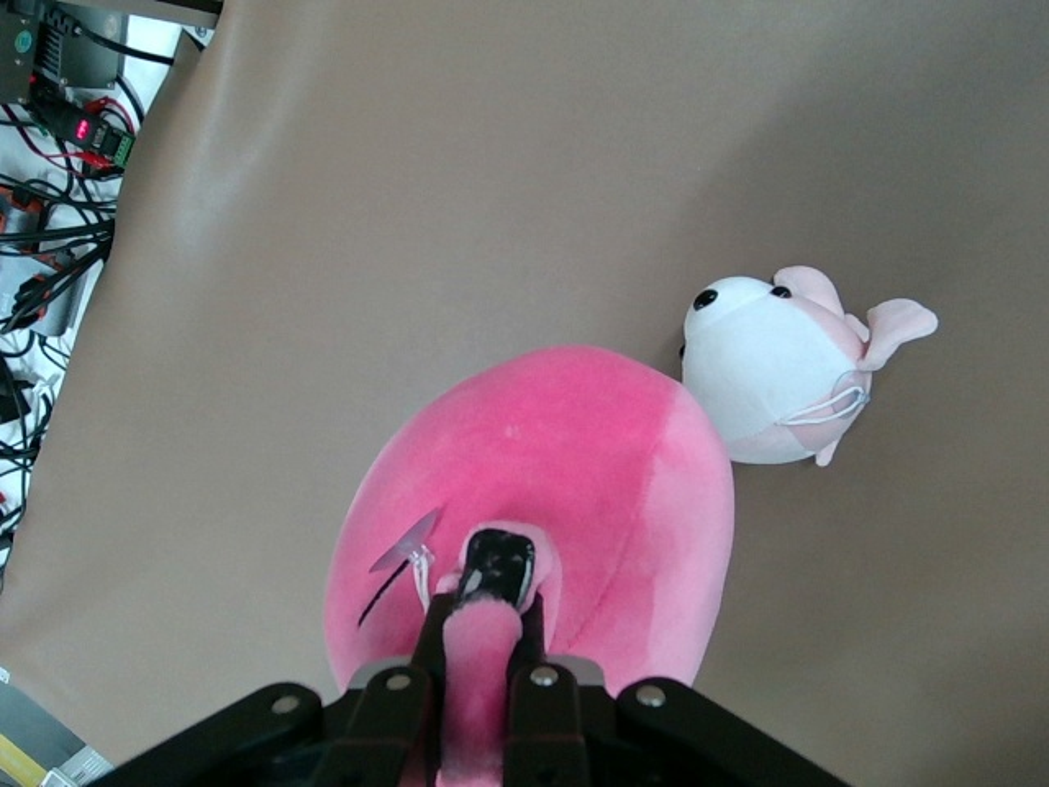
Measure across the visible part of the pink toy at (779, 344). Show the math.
Actual size ≈ 10.5 cm
Endpoints: (708, 288), (861, 409)
Size in the image = sqrt((861 - 708)^2 + (409 - 288)^2) = 195 px
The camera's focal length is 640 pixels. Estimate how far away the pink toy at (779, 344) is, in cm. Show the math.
Depth = focal length * actual size / size in the image = 640 * 10.5 / 195 = 34.5 cm
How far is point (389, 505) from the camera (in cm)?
18.7
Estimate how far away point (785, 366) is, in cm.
33.4
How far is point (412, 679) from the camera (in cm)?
11.7
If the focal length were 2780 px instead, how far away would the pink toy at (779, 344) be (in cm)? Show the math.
Depth = focal length * actual size / size in the image = 2780 * 10.5 / 195 = 149.7 cm
